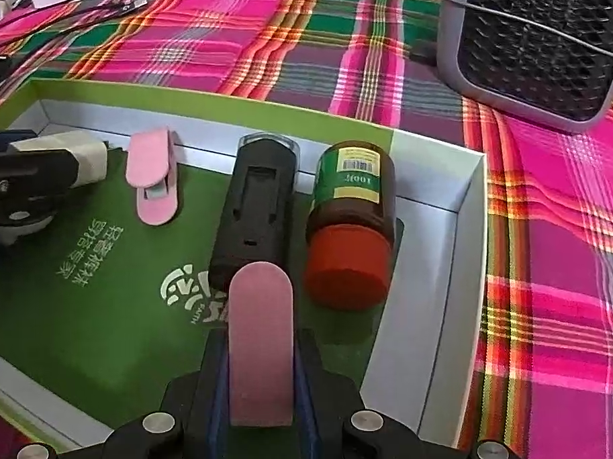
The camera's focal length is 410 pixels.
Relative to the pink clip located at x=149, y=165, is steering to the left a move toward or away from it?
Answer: toward
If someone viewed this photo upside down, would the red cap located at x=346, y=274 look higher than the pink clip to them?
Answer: yes
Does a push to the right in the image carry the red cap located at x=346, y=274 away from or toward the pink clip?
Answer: away from
